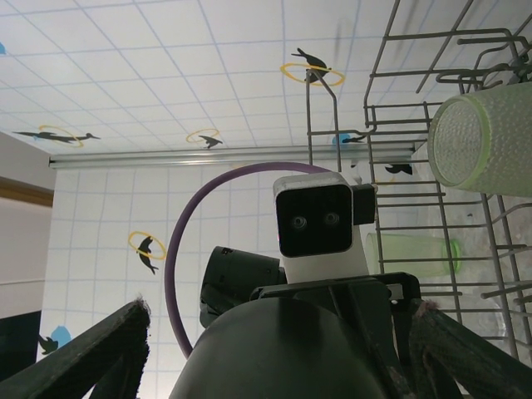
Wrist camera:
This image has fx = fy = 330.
**Compute the lateral displacement of the light green tumbler @ column 480, row 129 from the center of the fingertips.
(1) 11.2 centimeters to the left
(2) 11.2 centimeters to the right**
(2) 11.2 centimeters to the right

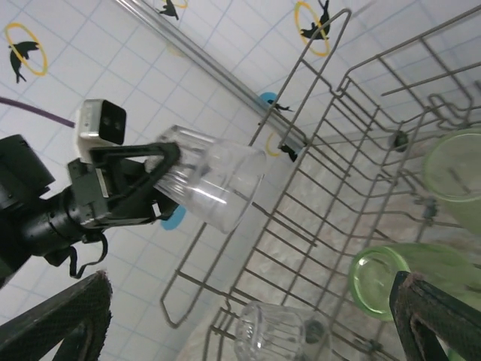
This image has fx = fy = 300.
**Compute the lateral displacement of the paler green cup @ column 443, row 266 from the center of the fingertips.
(1) 17.2 centimeters to the left
(2) 17.2 centimeters to the right**
(2) 17.2 centimeters to the right

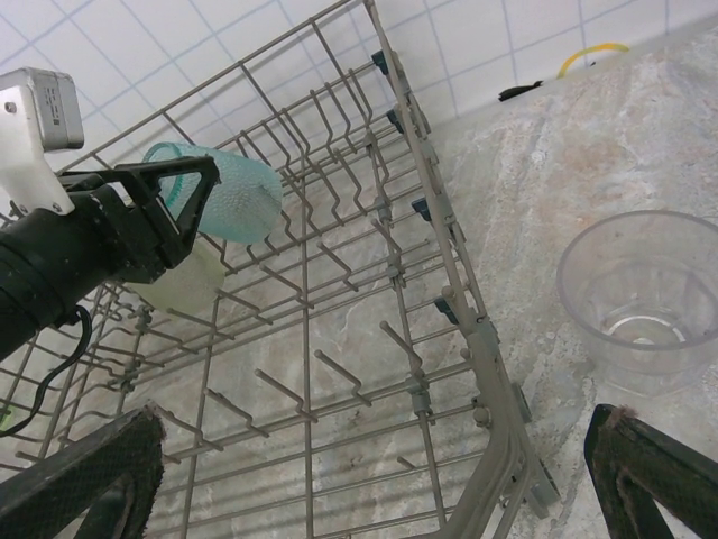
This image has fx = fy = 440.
**Compute the lateral displacement of the dish rack @ column 340, row 401 from the center of the fingertips.
(1) 2.3 centimeters to the left
(2) 2.3 centimeters to the right**
(1) 2.3 centimeters to the left

